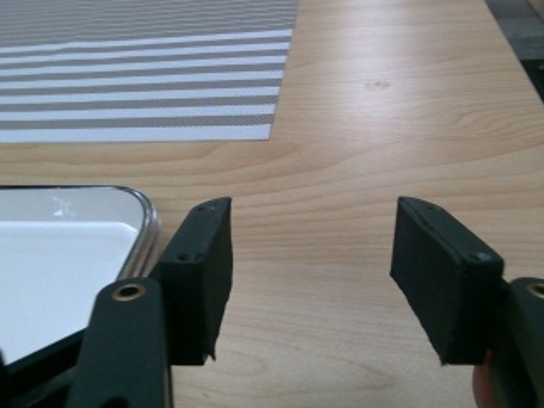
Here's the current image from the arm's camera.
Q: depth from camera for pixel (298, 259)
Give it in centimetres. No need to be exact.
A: Close to 17 centimetres.
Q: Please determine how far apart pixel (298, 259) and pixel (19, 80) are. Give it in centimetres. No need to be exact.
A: 32 centimetres or so.
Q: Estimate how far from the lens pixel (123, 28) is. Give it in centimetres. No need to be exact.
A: It's about 38 centimetres away.
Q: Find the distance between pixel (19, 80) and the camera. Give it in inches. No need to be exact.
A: Close to 13 inches.
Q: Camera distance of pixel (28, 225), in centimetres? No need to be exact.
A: The camera is 21 centimetres from pixel (28, 225).
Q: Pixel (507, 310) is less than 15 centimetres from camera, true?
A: Yes
